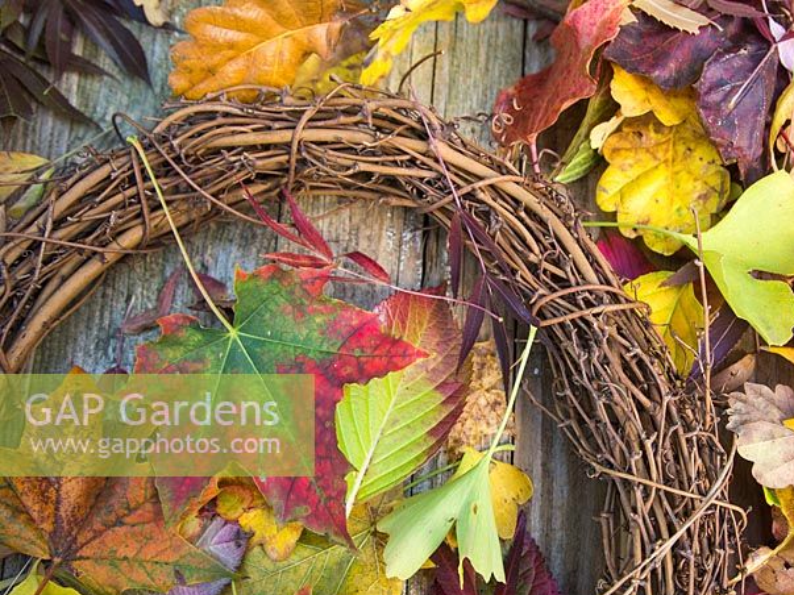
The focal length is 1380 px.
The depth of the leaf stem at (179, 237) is 21.5 inches.
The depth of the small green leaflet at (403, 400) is 20.7 inches.
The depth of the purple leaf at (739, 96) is 22.0 inches.
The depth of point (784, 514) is 21.0 inches.
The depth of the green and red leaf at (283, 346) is 19.7 inches.
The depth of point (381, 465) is 20.6 inches.
